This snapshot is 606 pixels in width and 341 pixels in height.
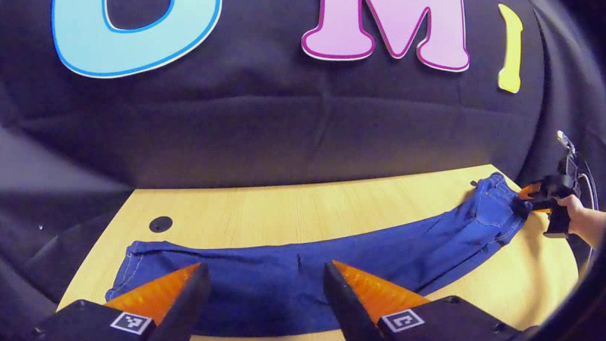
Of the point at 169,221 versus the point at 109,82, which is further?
the point at 169,221

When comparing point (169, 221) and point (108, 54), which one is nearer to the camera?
point (108, 54)

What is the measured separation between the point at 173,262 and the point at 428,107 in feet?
1.900

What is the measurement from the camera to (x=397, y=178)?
1.983 feet

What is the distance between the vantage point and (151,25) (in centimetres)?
22.0

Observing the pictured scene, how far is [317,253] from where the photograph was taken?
379 mm

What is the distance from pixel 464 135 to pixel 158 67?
0.691 meters

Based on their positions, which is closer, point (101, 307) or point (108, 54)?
point (101, 307)

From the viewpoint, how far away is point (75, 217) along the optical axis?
0.388m

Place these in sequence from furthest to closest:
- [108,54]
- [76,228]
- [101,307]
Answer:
[76,228] → [108,54] → [101,307]

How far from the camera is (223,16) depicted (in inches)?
9.75

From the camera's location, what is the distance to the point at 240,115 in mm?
375

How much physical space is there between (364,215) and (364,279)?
37.0cm

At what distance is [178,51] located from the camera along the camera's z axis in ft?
0.864

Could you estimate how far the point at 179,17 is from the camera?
0.744 feet

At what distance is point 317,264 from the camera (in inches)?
14.13

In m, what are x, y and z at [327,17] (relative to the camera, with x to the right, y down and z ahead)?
(0.046, -0.249, 0.274)

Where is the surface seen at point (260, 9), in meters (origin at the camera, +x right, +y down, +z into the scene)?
(-0.049, -0.255, 0.252)

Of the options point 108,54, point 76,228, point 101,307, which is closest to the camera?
point 101,307

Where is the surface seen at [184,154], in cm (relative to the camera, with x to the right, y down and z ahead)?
(-23.3, -3.5, 42.1)

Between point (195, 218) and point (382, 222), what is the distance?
39.0 centimetres

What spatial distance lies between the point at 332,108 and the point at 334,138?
0.078 meters

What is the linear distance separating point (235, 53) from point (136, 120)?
0.225 meters
